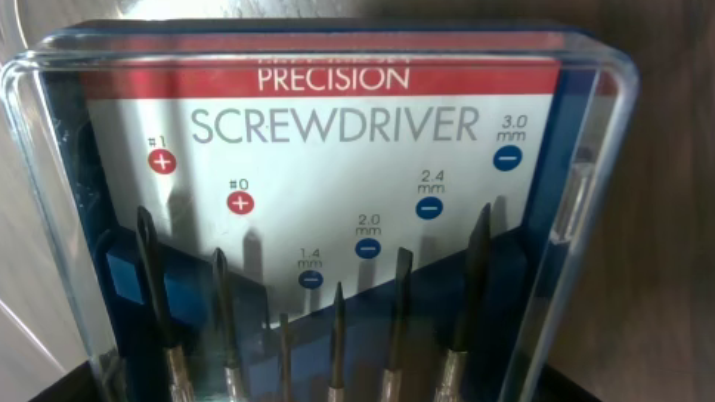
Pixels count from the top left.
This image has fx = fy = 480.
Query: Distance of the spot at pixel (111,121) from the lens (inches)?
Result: approximately 2.4 inches
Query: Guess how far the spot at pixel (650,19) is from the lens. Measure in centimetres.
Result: approximately 9.7 centimetres
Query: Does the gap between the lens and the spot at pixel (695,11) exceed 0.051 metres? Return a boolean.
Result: true
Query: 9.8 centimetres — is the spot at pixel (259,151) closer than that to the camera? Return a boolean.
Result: true
